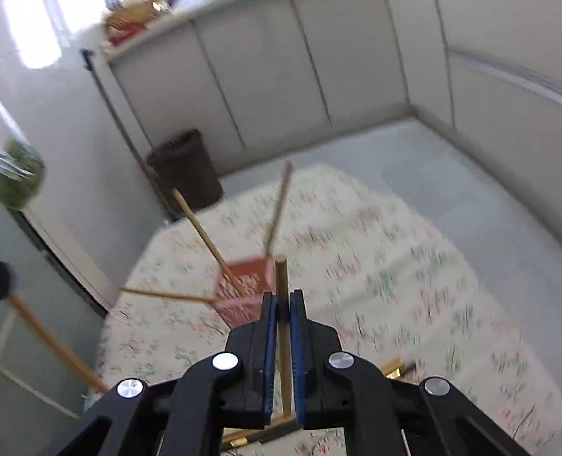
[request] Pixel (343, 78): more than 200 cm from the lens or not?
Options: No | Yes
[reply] No
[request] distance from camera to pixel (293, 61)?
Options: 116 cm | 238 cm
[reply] 116 cm
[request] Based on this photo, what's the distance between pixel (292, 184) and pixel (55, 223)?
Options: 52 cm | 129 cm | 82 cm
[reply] 52 cm
